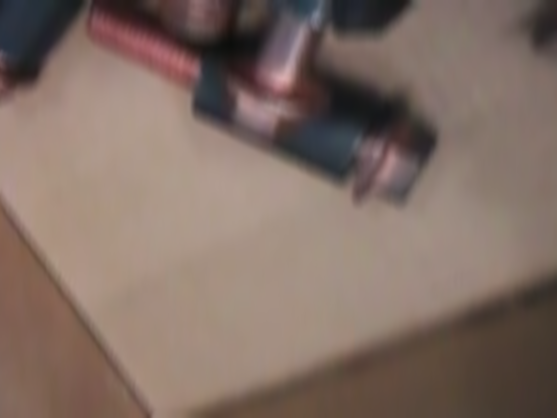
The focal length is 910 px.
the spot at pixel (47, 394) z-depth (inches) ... 7.9
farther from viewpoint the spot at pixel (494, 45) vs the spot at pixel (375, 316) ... spot at pixel (375, 316)
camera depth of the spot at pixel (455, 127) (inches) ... 7.1
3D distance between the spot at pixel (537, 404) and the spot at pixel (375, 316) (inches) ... 1.9
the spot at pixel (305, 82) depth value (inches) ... 6.6
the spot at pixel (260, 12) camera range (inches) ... 7.0
